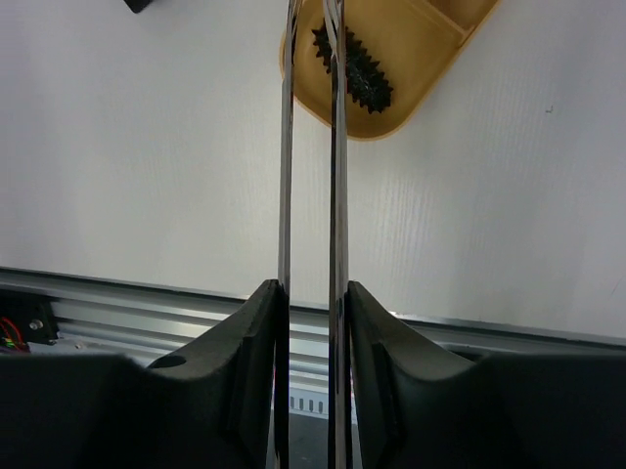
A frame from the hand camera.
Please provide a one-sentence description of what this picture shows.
A gripper with two long, slender fingers extends over a pale surface towards a yellow-orange container with a dark, spiky-edged object in it, while metal rails run along the edge of the surface.
Depth of pixel x=380, y=377 from the viewer (inches)?
2.8 in
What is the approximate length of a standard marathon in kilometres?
Approximately 42.2 kilometres
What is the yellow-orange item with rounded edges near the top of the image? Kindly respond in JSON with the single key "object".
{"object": "container"}
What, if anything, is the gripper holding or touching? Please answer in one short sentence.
The fingers reach over a dark, spiky-edged object, but it is not clear whether they are touching it.
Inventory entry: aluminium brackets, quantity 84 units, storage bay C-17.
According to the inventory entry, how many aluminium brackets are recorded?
84 units
Give the 3D distance separating pixel x=317, y=26 and the yellow-orange lunch box located at x=410, y=54. [inches]
2.7 in
Out of pixel x=24, y=185 and the yellow-orange lunch box located at x=410, y=54, which is closer in?
the yellow-orange lunch box located at x=410, y=54
